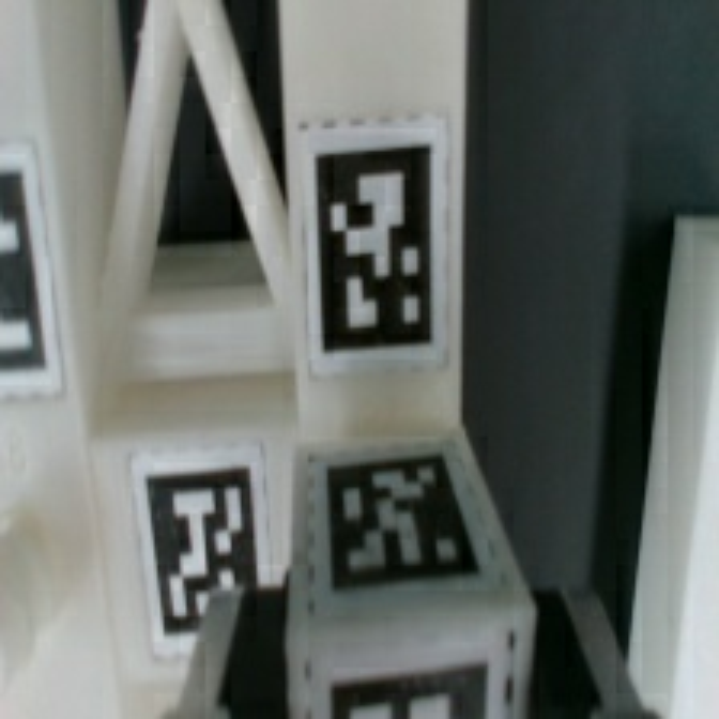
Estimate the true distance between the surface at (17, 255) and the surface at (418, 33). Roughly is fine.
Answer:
about 8cm
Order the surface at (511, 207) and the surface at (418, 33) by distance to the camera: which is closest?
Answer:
the surface at (418, 33)
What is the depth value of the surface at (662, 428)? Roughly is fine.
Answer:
about 20cm
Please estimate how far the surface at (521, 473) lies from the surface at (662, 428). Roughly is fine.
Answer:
about 5cm
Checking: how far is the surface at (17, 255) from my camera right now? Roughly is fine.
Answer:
about 9cm
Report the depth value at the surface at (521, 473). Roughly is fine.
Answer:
about 21cm
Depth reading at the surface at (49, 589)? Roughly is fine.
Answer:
about 10cm
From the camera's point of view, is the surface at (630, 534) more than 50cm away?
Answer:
no
